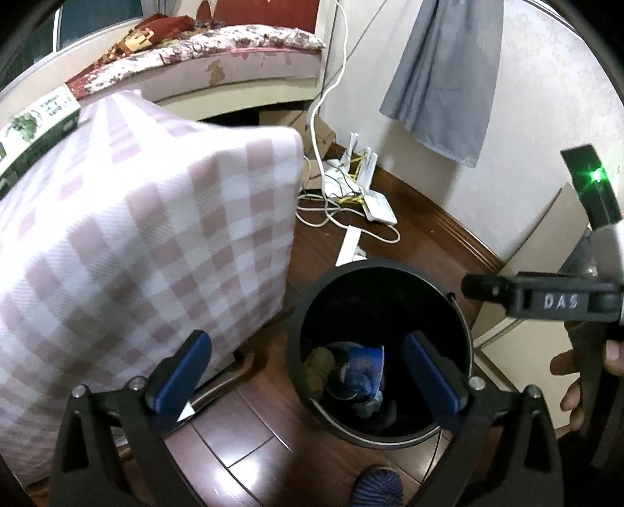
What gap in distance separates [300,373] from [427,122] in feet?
1.954

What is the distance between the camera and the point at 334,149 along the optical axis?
0.932 metres

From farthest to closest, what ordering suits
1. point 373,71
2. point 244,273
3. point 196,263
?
point 373,71 → point 244,273 → point 196,263

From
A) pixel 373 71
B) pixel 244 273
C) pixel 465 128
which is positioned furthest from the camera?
pixel 373 71

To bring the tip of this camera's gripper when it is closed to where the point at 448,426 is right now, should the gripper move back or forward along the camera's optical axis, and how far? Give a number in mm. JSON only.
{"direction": "back", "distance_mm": 72}

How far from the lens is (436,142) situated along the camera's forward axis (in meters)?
0.456

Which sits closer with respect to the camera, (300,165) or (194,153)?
(194,153)

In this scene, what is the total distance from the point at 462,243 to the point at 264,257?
0.787 meters

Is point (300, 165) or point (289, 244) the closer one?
point (300, 165)

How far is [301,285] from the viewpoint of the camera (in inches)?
22.30

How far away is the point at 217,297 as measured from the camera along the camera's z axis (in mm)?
157

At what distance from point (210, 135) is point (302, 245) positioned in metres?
0.553

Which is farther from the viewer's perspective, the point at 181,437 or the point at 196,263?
the point at 181,437

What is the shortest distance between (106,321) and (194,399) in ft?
0.961

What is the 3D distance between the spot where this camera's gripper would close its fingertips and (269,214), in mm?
70

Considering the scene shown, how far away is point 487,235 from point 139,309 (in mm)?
880

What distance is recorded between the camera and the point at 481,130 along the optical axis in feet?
1.210

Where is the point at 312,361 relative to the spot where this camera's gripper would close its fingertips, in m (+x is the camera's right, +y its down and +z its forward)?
(0.015, 0.142, 0.289)

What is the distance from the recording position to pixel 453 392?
0.204 ft

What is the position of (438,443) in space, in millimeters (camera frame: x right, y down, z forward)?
(288, 381, 346)

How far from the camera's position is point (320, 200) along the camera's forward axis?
77.0cm

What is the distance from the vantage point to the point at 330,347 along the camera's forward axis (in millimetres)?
460

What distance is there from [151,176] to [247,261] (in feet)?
0.299

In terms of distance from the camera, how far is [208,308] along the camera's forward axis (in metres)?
0.156

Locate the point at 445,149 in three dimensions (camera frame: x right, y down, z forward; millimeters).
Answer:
(335, -278, 446)

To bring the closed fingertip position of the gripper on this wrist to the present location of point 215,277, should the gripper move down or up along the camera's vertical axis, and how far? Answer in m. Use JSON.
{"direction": "up", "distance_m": 0.027}

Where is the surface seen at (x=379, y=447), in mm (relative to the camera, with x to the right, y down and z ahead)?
(72, 175, 173)
